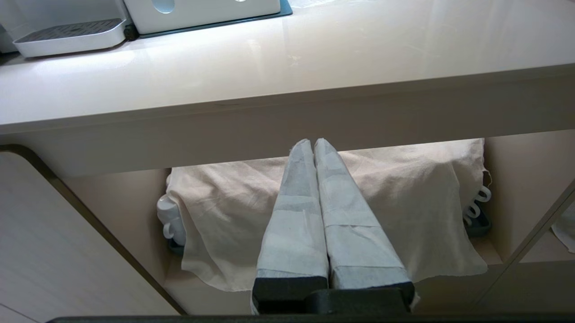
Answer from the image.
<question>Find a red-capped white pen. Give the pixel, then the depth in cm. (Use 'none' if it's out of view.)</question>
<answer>none</answer>
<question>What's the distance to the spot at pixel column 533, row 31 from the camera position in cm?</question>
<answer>38.6 centimeters</answer>
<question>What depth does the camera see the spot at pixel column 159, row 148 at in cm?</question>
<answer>39.3 centimeters</answer>
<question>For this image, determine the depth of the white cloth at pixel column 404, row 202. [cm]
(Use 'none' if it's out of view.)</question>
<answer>63.6 centimeters</answer>
